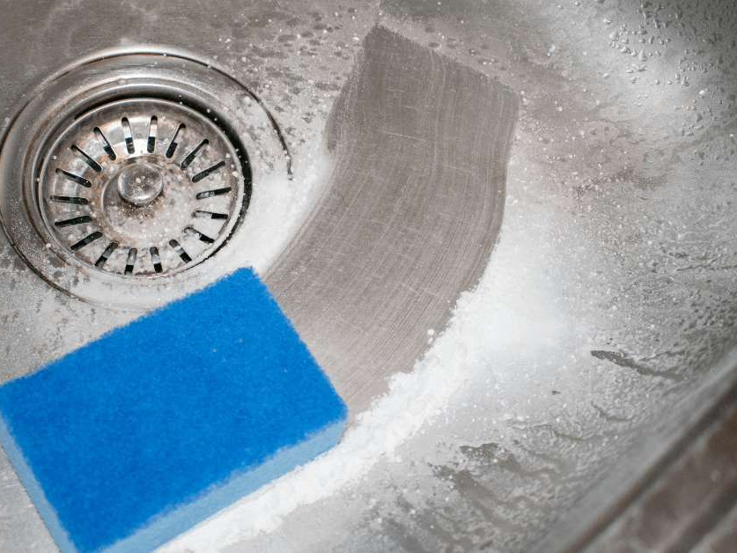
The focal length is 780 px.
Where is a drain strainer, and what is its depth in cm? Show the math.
Position in the image: (132, 174)
Endpoints: (10, 238), (261, 106)
Span in pixels = sqrt((261 - 10)**2 + (238 - 106)**2) = 284 px
Actual span ~ 10.5 cm
Distance = focal length * actual span / span in pixels = 780 * 10.5 / 284 = 28.8 cm
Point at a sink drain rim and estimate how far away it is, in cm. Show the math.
Position in the image: (99, 93)
Endpoints: (5, 232), (238, 83)
Span in pixels = sqrt((238 - 5)**2 + (232 - 83)**2) = 277 px
Actual span ~ 10.3 cm
Distance = focal length * actual span / span in pixels = 780 * 10.3 / 277 = 29.0 cm
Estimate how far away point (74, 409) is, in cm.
24.7
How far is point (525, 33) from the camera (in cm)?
29.9
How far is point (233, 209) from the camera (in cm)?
28.8
